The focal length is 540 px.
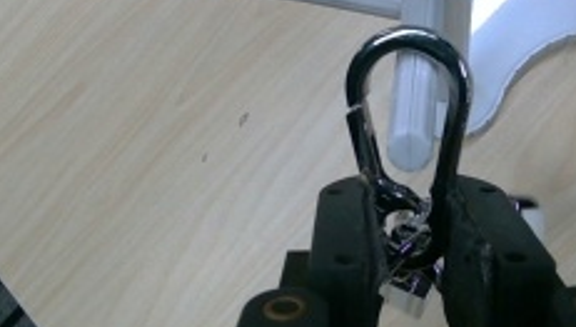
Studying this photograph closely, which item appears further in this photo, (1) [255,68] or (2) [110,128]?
(2) [110,128]

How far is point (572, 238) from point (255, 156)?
7.14 inches

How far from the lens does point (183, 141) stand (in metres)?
0.337

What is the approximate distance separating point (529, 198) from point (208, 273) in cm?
18.8

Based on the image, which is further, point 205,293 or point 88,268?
point 88,268

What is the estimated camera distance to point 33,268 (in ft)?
1.213

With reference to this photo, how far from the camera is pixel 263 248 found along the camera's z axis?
0.317 m

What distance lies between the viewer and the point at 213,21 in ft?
1.097

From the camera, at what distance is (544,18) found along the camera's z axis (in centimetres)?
26.4

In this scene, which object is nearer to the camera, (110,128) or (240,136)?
(240,136)

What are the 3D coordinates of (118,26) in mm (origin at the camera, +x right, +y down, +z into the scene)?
(-102, -84, 354)

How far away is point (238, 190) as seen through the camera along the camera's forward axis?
12.76 inches

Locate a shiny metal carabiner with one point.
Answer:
[407, 113]

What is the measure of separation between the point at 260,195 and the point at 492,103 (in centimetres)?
14.0

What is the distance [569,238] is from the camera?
10.46 inches

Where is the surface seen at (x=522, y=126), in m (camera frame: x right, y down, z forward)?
(0.125, -0.020, 0.276)

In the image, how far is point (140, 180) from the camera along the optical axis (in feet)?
1.130

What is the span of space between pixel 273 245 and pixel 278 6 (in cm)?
13.9
